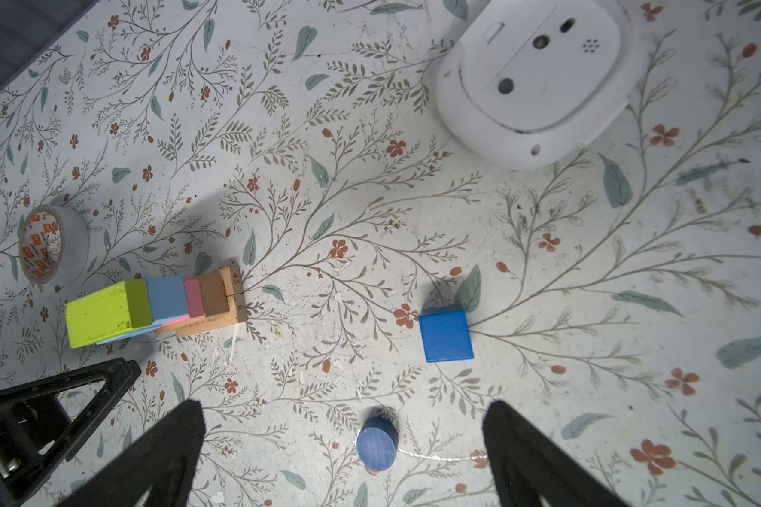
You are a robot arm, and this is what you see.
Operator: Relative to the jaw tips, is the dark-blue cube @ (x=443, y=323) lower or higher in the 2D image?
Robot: higher
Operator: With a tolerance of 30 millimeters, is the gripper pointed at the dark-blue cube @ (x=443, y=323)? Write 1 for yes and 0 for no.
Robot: 0
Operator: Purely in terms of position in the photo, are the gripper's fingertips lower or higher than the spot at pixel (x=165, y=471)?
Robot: higher
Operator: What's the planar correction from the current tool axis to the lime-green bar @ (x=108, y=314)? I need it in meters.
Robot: left: 0.149 meters / down: 0.030 meters
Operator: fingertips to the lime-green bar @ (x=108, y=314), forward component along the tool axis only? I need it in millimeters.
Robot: about 89 millimeters
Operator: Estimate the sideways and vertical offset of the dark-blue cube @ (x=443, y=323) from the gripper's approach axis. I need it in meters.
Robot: right: 0.067 meters / down: 0.037 meters
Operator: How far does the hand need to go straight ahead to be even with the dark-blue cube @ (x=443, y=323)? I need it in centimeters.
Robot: about 8.7 centimeters
